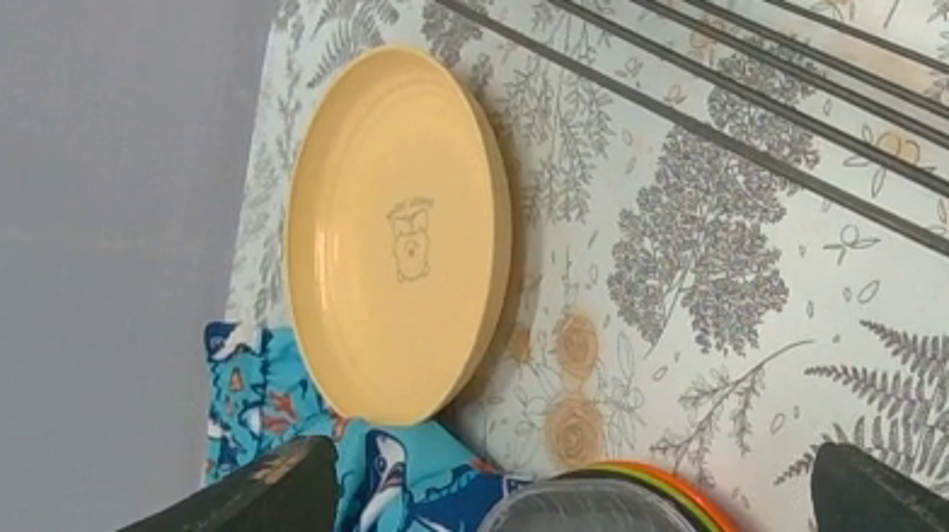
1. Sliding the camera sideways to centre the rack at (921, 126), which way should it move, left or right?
right
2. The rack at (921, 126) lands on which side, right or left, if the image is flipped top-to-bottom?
right
